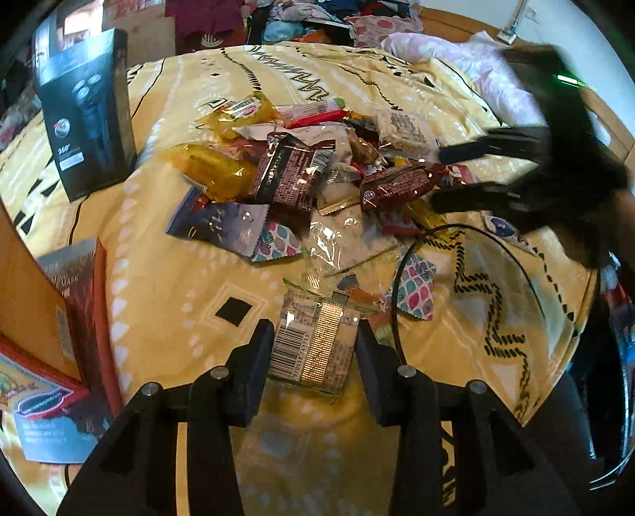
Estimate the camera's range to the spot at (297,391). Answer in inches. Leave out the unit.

5.2

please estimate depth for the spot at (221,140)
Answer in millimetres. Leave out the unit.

260

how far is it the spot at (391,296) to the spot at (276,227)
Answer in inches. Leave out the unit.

4.2

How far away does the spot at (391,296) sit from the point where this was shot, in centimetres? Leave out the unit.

18.0

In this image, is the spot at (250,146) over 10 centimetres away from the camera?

yep

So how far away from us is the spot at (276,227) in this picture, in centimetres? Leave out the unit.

19.4

